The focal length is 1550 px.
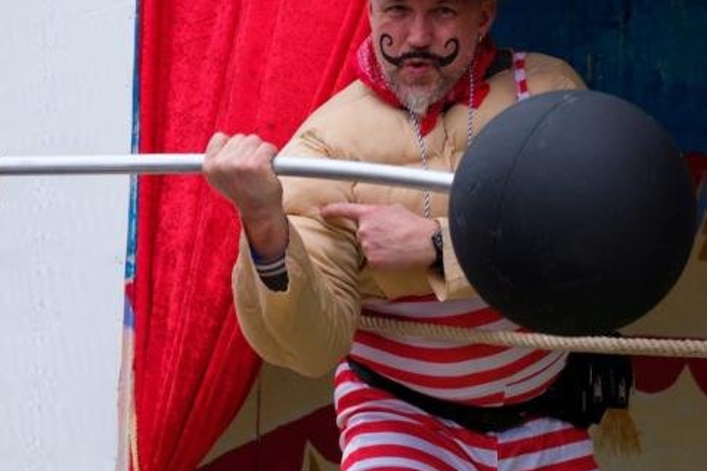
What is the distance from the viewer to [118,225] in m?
3.00

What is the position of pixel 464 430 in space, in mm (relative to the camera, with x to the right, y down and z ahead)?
(185, 326, 2577)

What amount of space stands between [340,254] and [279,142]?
33 cm

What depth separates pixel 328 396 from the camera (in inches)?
125

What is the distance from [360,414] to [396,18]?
0.66 m

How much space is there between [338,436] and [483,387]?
68 centimetres

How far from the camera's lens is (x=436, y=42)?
2.55m

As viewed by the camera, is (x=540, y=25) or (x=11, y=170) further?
(x=540, y=25)

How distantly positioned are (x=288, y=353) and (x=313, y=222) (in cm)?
23

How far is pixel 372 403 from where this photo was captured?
2.58 metres

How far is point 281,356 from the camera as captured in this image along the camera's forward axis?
243cm

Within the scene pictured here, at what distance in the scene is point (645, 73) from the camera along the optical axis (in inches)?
147

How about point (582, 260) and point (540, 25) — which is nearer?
point (582, 260)

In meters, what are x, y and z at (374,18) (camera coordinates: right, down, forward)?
(0.04, -0.36, 2.59)

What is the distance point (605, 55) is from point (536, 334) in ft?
4.59

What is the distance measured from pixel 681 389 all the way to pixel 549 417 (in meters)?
1.29

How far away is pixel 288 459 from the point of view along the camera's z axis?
10.2 feet

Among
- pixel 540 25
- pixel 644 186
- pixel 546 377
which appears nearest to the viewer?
pixel 644 186

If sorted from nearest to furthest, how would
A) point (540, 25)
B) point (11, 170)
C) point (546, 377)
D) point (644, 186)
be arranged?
point (644, 186)
point (11, 170)
point (546, 377)
point (540, 25)

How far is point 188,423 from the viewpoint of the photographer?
281 cm

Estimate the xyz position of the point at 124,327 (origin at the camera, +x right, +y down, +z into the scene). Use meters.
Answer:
(-0.43, 0.17, 2.97)

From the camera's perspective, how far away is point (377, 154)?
99.8 inches
